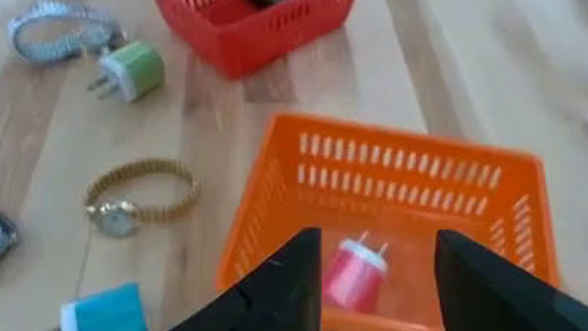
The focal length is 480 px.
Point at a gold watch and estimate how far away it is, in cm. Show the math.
Location: (116, 216)
Edges: (86, 212), (194, 179)
Span in pixels = √((194 - 86)² + (212 - 179)²) = 113 px
Physical span ≈ 6.5 cm
Distance from the camera = focal length · physical span / span in pixels = 480 · 6.5 / 113 = 27.6 cm
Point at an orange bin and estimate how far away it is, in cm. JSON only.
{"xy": [349, 178], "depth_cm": 28.8}
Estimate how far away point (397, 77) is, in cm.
38.4
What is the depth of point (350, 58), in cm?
39.3
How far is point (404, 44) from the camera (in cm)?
41.1
